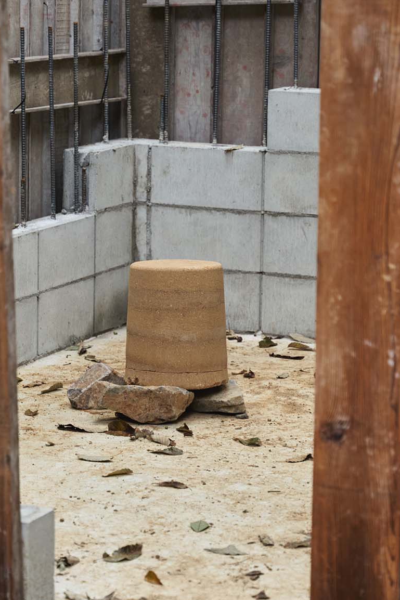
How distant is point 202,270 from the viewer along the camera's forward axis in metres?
7.99

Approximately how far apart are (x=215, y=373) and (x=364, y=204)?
14.7 feet

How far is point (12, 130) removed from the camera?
889 centimetres

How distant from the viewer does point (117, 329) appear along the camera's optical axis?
31.7 ft

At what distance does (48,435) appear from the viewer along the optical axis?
7.24m

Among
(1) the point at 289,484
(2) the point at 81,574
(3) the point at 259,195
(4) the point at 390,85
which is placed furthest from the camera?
(3) the point at 259,195

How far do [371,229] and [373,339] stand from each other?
277 millimetres

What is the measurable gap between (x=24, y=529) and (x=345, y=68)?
1.55 meters

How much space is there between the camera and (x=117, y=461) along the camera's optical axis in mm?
6788

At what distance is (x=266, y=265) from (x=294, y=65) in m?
1.38

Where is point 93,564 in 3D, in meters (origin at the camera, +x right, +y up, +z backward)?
(-0.40, -1.01, -5.25)

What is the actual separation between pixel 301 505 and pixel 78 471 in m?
1.15

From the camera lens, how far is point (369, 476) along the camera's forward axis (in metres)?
3.52

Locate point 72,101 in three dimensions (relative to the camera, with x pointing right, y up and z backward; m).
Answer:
(-0.87, 1.35, -9.38)

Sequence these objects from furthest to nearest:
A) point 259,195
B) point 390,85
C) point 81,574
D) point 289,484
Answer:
1. point 259,195
2. point 289,484
3. point 81,574
4. point 390,85

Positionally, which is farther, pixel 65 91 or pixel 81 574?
pixel 65 91

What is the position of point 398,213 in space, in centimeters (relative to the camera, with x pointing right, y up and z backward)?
(49, 21, -342)

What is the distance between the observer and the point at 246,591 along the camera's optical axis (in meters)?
4.97

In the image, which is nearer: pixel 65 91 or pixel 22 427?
pixel 22 427

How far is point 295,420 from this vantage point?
7.57 meters

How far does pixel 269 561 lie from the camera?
5341 mm

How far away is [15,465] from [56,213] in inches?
216

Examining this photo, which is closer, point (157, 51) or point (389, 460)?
point (389, 460)
